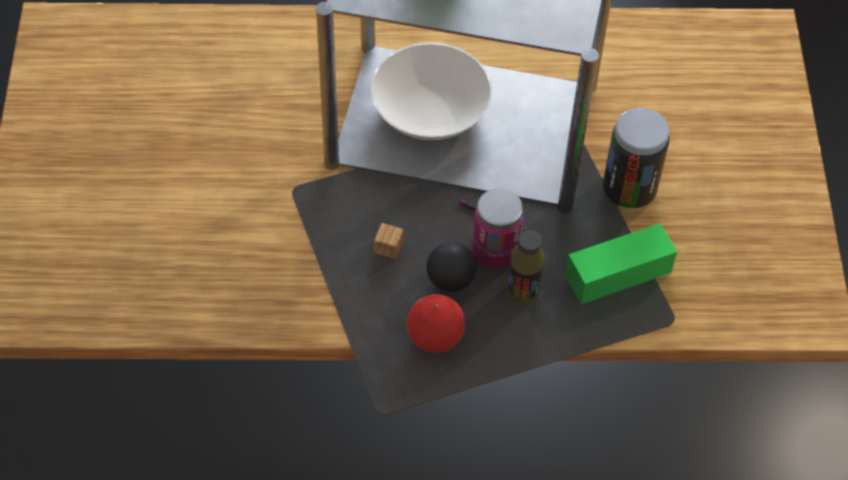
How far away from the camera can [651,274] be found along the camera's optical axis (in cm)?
208.7

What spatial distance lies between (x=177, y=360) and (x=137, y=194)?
0.93 m

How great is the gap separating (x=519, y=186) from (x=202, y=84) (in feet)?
1.61

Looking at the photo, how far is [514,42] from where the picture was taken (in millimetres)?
1910

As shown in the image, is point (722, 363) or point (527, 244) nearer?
point (527, 244)

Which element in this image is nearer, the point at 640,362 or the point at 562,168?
the point at 562,168

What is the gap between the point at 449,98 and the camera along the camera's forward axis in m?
2.26

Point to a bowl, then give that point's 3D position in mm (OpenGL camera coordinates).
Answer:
(431, 90), at (11, 217, -2265)

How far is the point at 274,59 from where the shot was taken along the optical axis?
7.566 feet

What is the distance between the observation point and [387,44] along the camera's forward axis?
2327mm

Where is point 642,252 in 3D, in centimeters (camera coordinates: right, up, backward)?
(28.9, -1.7, -206.2)

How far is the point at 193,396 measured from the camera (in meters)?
3.00

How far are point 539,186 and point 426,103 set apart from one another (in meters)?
0.21

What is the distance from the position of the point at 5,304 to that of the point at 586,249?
77.2cm

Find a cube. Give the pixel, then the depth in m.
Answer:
[388, 241], 2.088 m

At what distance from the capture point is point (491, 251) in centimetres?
206.5

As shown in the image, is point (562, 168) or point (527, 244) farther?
point (562, 168)

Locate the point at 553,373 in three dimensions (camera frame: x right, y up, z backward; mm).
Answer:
(253, -261, -3044)

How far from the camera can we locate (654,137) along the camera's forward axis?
6.771ft
